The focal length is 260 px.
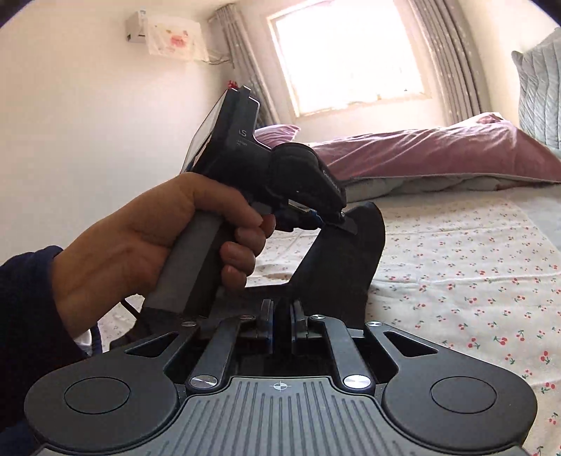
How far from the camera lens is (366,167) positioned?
0.763m

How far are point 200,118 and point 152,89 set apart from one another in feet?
1.953

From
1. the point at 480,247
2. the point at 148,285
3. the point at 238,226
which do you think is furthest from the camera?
the point at 480,247

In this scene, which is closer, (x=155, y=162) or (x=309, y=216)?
(x=309, y=216)

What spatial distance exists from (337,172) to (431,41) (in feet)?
6.521

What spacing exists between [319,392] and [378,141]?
0.876 m

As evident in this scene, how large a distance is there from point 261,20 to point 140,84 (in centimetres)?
161.4

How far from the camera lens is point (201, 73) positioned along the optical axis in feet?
6.886

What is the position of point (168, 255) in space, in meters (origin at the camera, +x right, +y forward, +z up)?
(-0.085, 0.181, -0.010)

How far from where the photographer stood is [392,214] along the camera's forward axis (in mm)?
629

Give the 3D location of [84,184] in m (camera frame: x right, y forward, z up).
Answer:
(-1.218, 1.232, 0.351)

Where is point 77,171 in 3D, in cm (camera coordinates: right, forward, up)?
(-124.7, 117.6, 42.8)

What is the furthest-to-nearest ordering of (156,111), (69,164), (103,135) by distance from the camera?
(156,111) → (103,135) → (69,164)

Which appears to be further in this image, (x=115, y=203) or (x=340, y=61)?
(x=340, y=61)

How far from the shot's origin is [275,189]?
22.5 centimetres

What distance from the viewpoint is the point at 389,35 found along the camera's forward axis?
1.770 metres

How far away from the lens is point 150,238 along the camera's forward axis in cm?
17.4

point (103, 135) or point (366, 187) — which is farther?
point (103, 135)

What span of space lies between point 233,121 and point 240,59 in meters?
2.797

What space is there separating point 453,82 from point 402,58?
1.836ft

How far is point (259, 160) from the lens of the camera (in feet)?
0.671

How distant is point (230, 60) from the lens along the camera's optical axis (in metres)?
2.318

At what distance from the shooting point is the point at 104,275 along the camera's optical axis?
14.9 cm
